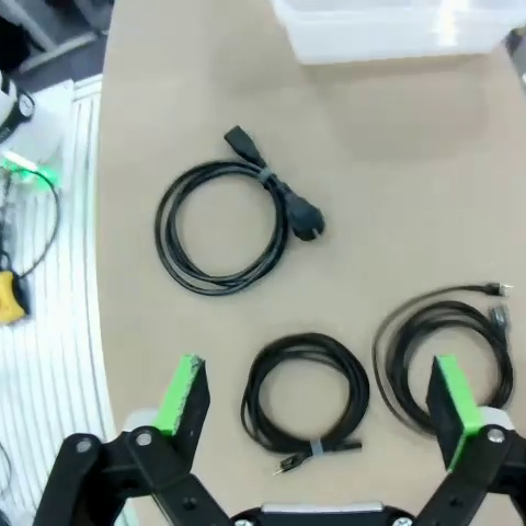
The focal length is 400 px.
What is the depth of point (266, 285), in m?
0.436
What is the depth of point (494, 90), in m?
0.462
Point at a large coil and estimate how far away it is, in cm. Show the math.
Pixel: (224, 224)
Edges: (171, 275), (279, 179)
Span in the image = √((279 - 171)² + (275 - 179)²) = 144 px
Physical span ≈ 16.3 cm
Distance from the camera = focal length × physical span / span in the image = 400 × 16.3 / 144 = 45.3 cm
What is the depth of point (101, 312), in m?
0.437
